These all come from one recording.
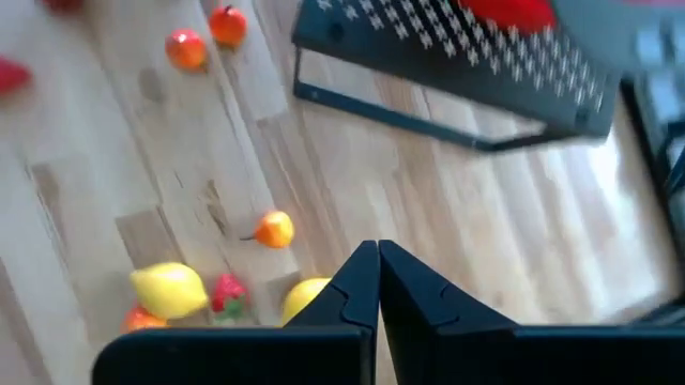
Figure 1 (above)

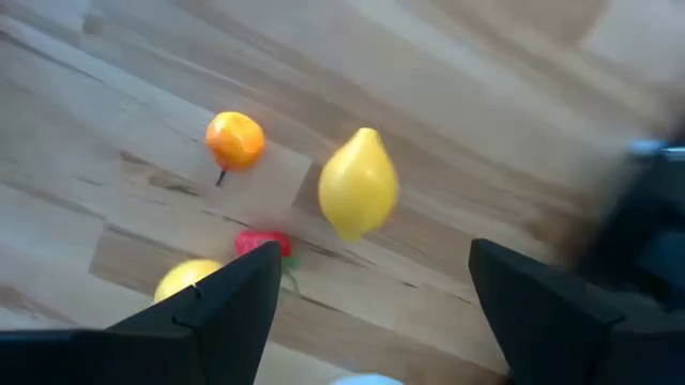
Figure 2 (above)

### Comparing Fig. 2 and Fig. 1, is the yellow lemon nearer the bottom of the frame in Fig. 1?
yes

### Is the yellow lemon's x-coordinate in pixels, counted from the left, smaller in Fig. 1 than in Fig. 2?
yes

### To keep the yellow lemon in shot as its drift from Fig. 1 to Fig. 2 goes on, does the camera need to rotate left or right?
right

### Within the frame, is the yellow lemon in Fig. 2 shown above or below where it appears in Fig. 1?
above

